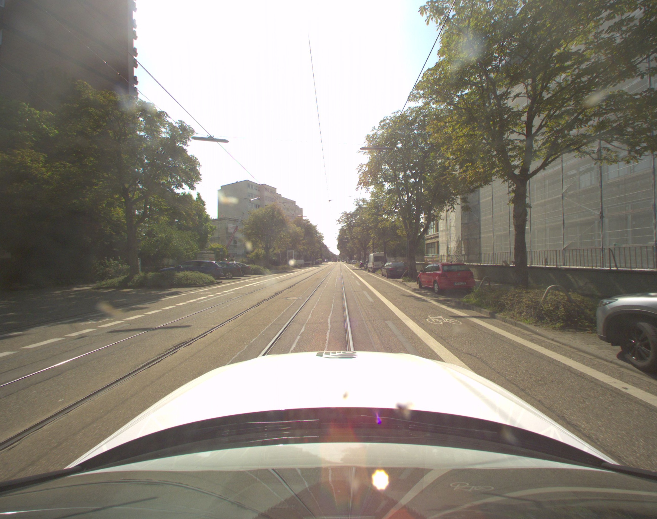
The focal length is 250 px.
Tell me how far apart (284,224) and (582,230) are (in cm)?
3318

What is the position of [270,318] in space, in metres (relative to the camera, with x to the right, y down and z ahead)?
(-1.61, 1.54, 6.35)

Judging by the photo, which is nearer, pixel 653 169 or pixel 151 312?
pixel 151 312

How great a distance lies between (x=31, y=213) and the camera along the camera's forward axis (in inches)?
515

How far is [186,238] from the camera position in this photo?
24.0 meters

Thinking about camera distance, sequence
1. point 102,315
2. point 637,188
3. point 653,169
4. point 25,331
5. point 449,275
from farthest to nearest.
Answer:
point 637,188 > point 653,169 > point 449,275 > point 102,315 > point 25,331

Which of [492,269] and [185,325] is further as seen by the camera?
[492,269]

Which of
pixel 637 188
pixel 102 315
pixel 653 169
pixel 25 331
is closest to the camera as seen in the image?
pixel 25 331

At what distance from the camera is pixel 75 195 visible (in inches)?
491

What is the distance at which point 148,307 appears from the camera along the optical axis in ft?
28.2

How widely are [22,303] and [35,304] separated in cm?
87

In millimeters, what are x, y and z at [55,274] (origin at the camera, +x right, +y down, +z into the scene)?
(-16169, 914, 14295)

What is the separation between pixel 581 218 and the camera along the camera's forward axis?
16772 mm

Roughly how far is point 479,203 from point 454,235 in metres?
5.67

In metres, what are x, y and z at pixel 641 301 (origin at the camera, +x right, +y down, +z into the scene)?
(4.24, 0.59, 3.38)

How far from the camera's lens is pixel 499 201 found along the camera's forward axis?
25212mm

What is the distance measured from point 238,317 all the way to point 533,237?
24487 millimetres

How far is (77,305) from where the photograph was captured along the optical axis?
9.21 m

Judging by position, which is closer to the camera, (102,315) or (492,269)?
(102,315)

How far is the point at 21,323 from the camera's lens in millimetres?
6674

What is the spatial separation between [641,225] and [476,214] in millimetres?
16481

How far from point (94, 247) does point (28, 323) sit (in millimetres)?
11569

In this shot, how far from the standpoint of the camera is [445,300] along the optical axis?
383 inches
